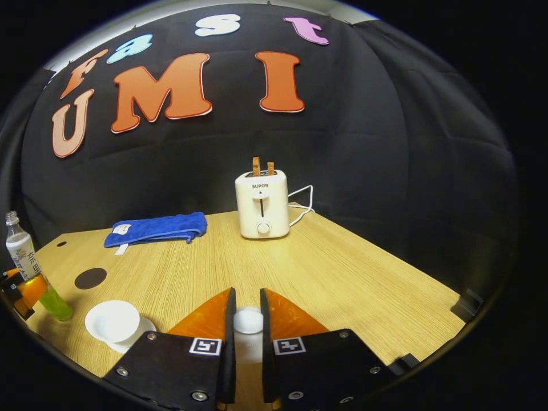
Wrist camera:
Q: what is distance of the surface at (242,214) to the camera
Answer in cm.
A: 43.3
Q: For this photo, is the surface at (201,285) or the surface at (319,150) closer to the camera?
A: surface at (201,285)
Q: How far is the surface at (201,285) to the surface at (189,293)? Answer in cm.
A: 2.8
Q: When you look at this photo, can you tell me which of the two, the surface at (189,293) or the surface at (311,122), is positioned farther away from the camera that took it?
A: surface at (311,122)
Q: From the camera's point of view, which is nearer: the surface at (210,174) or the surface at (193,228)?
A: surface at (193,228)
